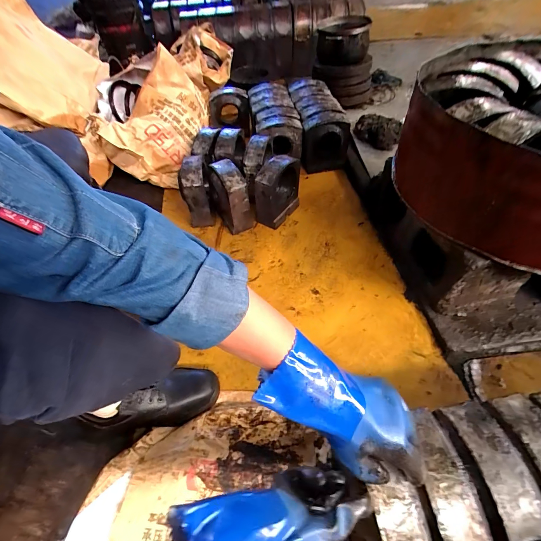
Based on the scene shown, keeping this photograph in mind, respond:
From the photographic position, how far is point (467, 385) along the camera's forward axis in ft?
1.984

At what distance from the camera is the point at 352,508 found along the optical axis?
0.328 m

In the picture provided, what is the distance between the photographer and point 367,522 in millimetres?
378

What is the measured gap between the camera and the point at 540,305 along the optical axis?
0.666 meters

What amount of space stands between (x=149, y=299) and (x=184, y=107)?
1.044 meters

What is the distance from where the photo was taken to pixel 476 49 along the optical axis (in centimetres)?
61.5

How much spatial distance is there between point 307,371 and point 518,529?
326 millimetres

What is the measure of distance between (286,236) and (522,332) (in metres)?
0.610

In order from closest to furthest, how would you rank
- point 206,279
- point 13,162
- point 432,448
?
point 13,162, point 206,279, point 432,448

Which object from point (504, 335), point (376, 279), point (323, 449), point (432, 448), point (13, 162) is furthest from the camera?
point (376, 279)

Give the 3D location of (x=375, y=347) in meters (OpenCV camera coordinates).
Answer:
(0.238, 0.175, 0.670)

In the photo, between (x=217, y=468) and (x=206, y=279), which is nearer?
(x=206, y=279)

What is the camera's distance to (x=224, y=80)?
5.357 ft

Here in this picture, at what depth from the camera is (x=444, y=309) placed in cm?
66.5

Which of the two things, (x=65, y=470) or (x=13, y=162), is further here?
(x=65, y=470)

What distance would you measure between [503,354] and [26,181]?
2.682ft

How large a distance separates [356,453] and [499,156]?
1.519ft

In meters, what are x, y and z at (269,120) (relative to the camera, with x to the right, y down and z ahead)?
(-0.002, -0.561, 1.113)

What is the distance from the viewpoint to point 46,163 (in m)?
0.218

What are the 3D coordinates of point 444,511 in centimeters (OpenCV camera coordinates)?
(21.1, 29.2, 36.0)

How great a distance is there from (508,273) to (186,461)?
70.0cm

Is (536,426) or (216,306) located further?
(536,426)

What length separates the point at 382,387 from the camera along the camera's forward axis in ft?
1.195
